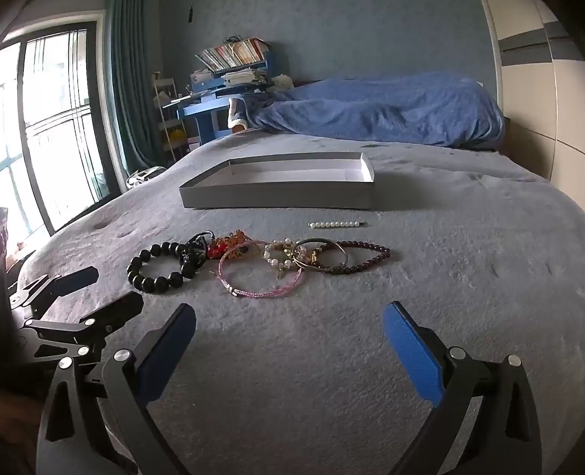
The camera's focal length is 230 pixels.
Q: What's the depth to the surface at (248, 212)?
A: ~31.5 cm
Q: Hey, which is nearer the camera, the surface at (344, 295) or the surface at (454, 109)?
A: the surface at (344, 295)
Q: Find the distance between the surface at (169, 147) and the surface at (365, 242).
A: ~233.7 cm
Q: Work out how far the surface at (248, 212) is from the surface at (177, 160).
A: ~217.2 cm
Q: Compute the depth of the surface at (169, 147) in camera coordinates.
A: ~195.7 cm
